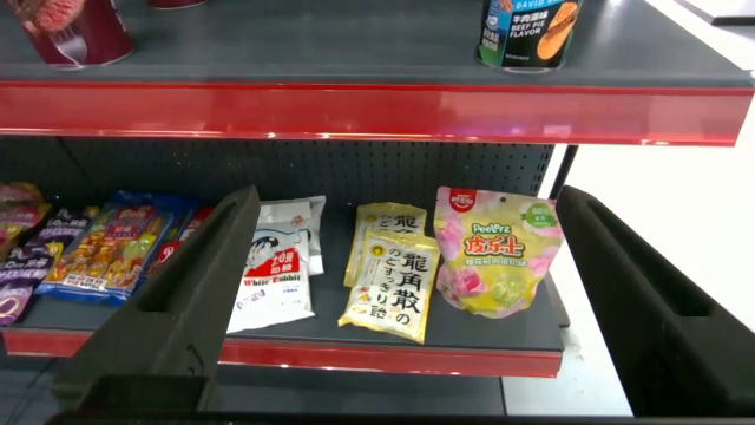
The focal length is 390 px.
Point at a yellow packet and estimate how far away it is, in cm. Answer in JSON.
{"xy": [395, 283], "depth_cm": 62.4}
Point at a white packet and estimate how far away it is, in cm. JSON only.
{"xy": [277, 278], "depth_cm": 62.3}
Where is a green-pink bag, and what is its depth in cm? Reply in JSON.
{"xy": [498, 255], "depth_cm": 54.5}
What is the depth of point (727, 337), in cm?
7.4
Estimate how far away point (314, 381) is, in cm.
93.8
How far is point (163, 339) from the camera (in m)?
0.07
